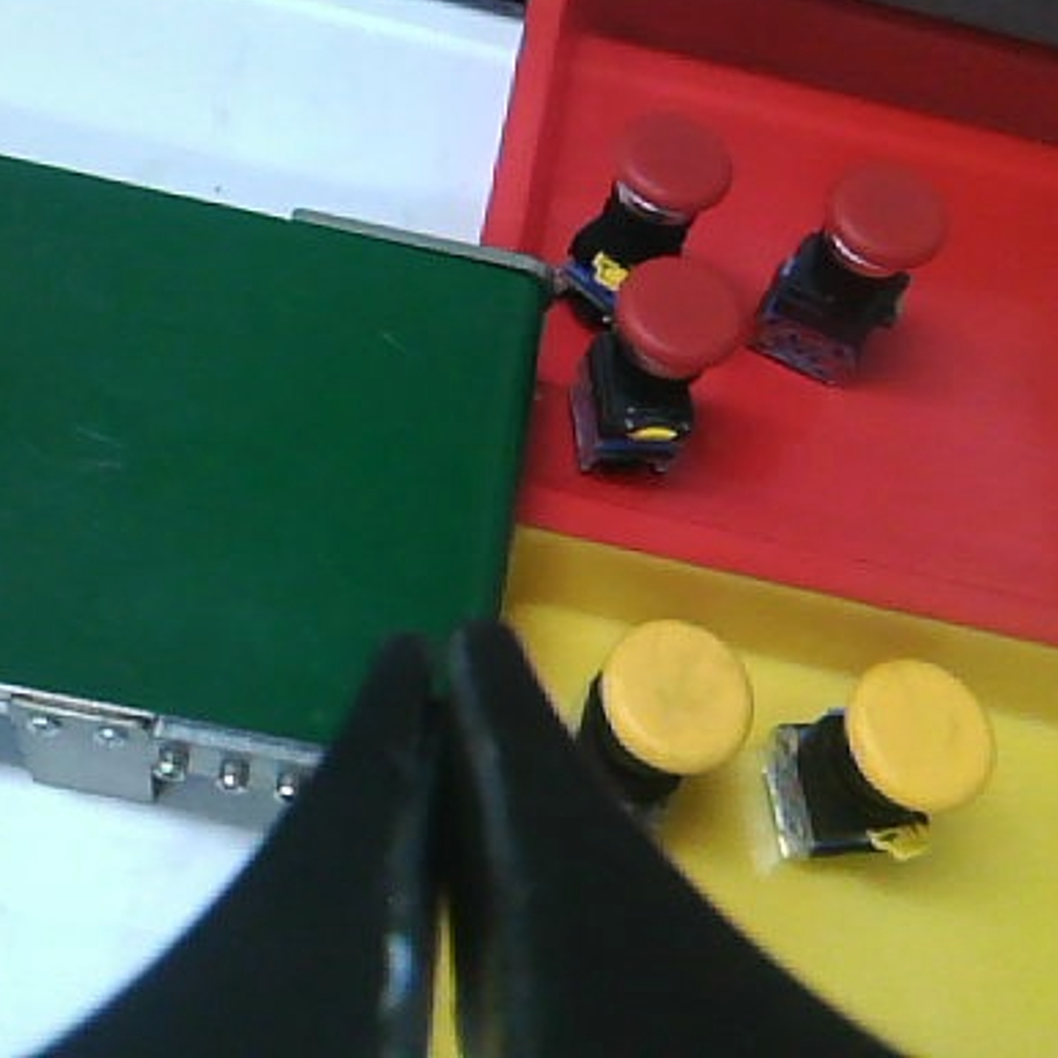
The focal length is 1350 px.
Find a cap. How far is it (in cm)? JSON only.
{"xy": [916, 722], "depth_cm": 33.6}
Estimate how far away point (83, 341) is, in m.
0.360
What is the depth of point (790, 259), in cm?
45.7
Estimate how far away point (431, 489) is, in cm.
35.4
